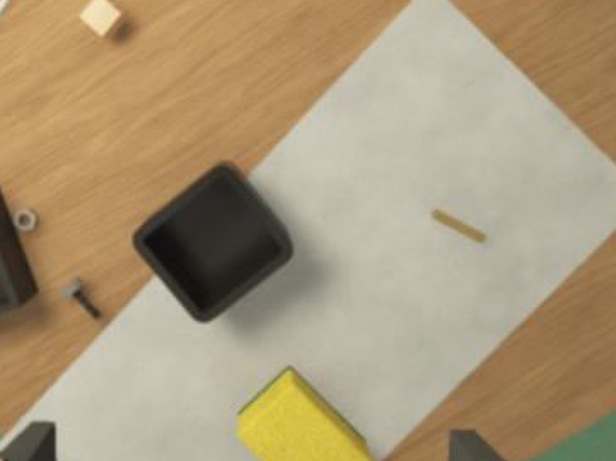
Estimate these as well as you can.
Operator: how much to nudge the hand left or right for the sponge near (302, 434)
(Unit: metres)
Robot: Right by 0.038 m.
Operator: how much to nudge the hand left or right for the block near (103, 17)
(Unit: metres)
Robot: Left by 0.113 m.
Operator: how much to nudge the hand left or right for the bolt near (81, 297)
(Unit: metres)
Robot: Left by 0.139 m.
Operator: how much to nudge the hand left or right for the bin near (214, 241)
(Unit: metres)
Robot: Left by 0.032 m.
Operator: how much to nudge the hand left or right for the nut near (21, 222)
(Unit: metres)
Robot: Left by 0.188 m.
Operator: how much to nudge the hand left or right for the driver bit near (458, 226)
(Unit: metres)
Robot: Right by 0.163 m.
